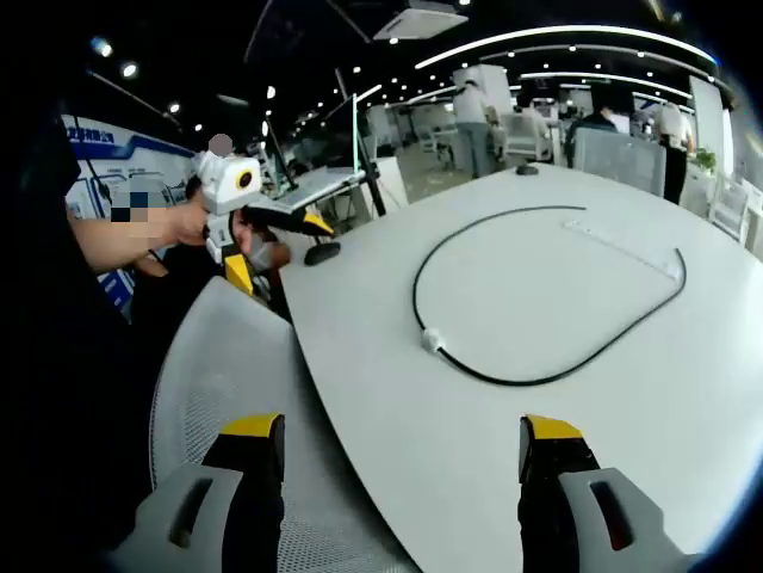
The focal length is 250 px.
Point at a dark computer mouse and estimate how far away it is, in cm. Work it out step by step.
Pixel: (318, 253)
Edges: (304, 260), (338, 243)
Size in pixels = √((338 - 304)² + (260 - 243)²) = 38 px
Physical size ≈ 9.3 cm
Distance from the camera = focal length · physical size / size in pixels = 250 · 9.3 / 38 = 61.2 cm
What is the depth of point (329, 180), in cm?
67.6
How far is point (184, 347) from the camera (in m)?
0.21
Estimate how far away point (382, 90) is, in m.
4.00
